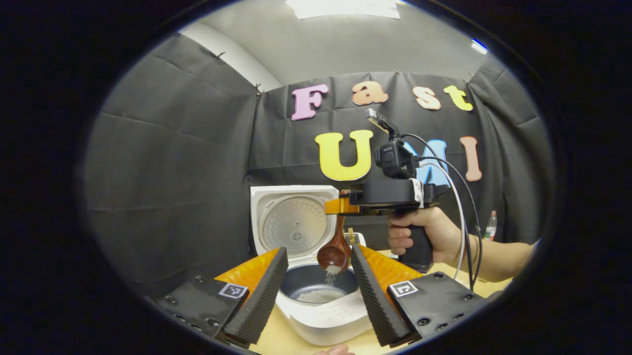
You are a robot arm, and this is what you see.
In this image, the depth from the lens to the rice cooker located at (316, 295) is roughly 38 centimetres.
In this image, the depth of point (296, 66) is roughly 190 centimetres.
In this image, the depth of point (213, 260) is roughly 64 centimetres.
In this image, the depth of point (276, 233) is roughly 38 centimetres.
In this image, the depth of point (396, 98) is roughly 84 centimetres.
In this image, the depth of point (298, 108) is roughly 105 centimetres.
